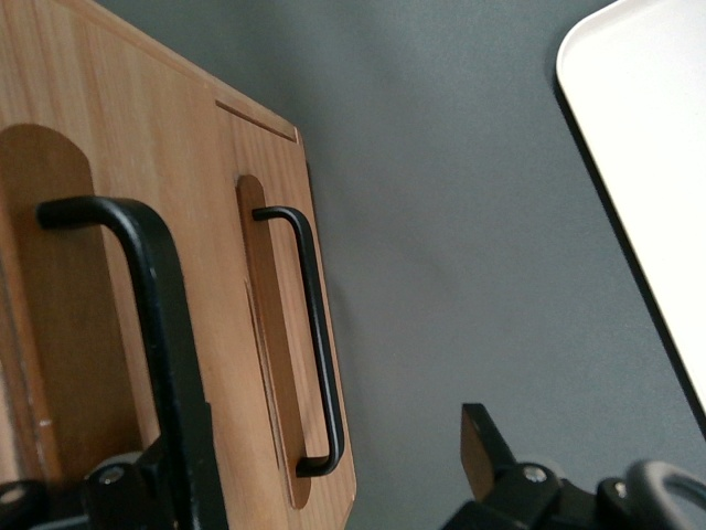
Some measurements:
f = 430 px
Query: Check whether point (x=460, y=88) lies at a greater depth than point (x=213, y=197).
Result: yes
Query: please estimate depth for point (x=4, y=144)
In centimeters, please. A rough figure will do. Leave out the unit.
Result: 11
Query: Give a pixel on a black handle, and its distance along the optical axis in centimeters.
Result: (x=153, y=331), 11 cm
